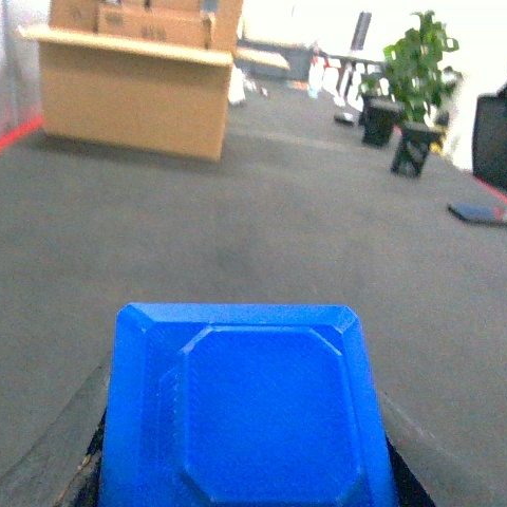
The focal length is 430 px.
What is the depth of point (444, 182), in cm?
119.2
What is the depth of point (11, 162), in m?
0.904
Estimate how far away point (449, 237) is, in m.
0.860
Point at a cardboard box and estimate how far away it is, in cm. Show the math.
Location: (184, 29)
Opposite edges: (99, 21), (208, 31)
Span in the image = sqrt((208 - 99)**2 + (31 - 21)**2) = 109 px
True span ~ 25.2 cm
Depth = focal length * true span / span in the image = 430 * 25.2 / 109 = 99.4 cm
